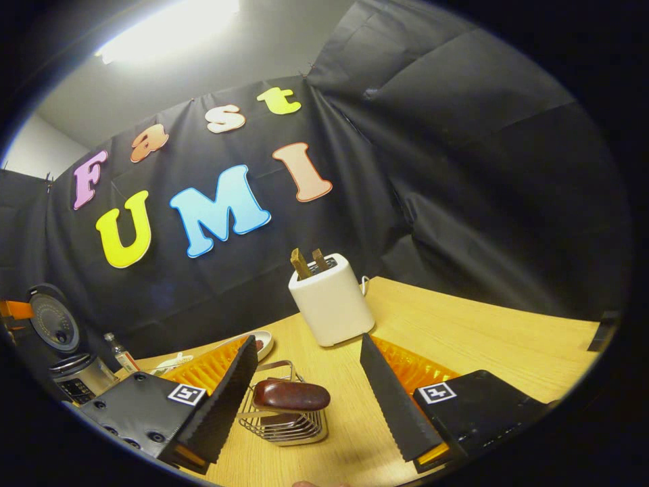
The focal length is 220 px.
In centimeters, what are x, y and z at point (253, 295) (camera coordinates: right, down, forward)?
(-24.8, 21.0, 71.5)

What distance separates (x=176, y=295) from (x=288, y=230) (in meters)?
0.510

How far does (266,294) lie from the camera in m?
0.728

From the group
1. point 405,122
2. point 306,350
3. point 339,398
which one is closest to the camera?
point 339,398

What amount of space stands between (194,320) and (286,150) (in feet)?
2.803

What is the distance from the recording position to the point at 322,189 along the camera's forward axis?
0.846 metres

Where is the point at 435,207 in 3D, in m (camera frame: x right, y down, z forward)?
(0.420, -0.152, 0.731)

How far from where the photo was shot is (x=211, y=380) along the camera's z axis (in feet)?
0.236

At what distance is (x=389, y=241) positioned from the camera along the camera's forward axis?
33.61 inches

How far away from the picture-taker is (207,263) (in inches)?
27.07

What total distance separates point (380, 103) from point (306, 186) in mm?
497

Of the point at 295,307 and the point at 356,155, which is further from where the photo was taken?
the point at 356,155

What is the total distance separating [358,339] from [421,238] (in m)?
0.556

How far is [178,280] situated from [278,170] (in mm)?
617

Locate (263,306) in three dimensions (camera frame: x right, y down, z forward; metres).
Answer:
(-0.213, 0.253, 0.720)

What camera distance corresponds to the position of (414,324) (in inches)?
14.11

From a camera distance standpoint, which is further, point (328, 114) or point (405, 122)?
point (328, 114)

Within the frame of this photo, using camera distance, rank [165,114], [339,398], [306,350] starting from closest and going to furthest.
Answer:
1. [339,398]
2. [306,350]
3. [165,114]

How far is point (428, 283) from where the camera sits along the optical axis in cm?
79.2

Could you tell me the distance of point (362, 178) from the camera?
86.1 centimetres

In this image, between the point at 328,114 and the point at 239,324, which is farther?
the point at 328,114

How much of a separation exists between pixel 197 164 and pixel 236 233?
39.0 centimetres

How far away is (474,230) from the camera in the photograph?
610 millimetres
